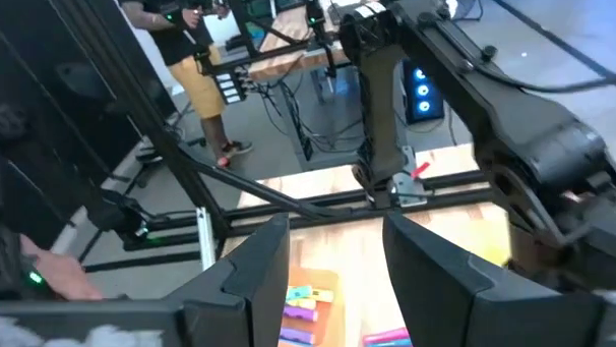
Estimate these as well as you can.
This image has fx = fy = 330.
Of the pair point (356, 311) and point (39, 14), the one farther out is point (39, 14).
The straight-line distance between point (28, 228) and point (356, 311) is 2.56 meters.
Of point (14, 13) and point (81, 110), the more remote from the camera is point (81, 110).
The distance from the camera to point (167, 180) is 2.70 meters.
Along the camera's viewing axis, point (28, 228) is 2.20 meters out.
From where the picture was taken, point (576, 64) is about 2.33 meters away.
